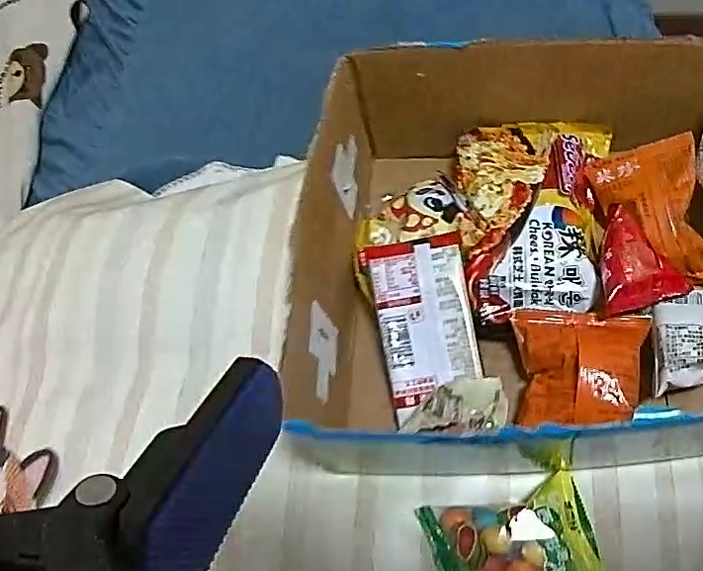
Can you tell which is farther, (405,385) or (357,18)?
(357,18)

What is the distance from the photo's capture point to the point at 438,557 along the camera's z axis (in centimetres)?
32.8

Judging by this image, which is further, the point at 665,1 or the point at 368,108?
the point at 665,1

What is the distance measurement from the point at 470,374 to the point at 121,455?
9.57 inches

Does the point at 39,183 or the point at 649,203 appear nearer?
the point at 649,203

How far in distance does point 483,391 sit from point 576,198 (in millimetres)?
165

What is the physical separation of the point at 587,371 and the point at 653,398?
0.171 ft

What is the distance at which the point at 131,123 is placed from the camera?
1099mm

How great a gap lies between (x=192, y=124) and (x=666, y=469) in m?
0.992

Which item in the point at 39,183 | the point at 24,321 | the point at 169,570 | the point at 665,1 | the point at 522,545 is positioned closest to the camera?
the point at 169,570

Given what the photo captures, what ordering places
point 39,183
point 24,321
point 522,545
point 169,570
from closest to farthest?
1. point 169,570
2. point 522,545
3. point 24,321
4. point 39,183

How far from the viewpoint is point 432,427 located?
33.5 cm

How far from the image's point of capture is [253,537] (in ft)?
1.164

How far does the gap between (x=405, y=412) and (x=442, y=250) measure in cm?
10.7

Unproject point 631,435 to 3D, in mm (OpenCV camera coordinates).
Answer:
(130, 78, 266)

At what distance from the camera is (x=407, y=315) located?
385 millimetres

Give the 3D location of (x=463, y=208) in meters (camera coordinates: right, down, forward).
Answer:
(0.077, -0.053, 0.411)

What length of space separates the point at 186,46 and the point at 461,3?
61.5cm

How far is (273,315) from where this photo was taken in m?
0.430

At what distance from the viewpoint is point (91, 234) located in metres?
0.475

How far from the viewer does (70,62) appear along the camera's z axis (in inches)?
47.05

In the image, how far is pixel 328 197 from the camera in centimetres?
38.7

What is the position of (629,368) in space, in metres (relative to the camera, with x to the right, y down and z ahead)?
(0.163, 0.055, 0.335)
